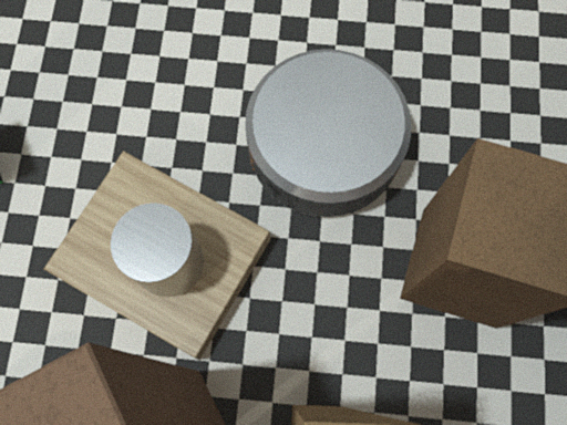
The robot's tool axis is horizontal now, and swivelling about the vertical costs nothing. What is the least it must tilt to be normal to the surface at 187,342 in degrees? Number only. 90
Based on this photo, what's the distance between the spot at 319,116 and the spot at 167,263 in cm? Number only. 10.9
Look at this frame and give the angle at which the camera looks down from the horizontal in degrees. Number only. 74
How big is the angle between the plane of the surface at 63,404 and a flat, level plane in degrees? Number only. 0
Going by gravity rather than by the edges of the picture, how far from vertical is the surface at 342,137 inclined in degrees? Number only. 90
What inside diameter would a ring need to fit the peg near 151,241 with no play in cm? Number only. 3.5
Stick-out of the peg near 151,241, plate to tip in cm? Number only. 4.5
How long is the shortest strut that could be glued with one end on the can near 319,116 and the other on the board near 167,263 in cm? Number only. 1.9
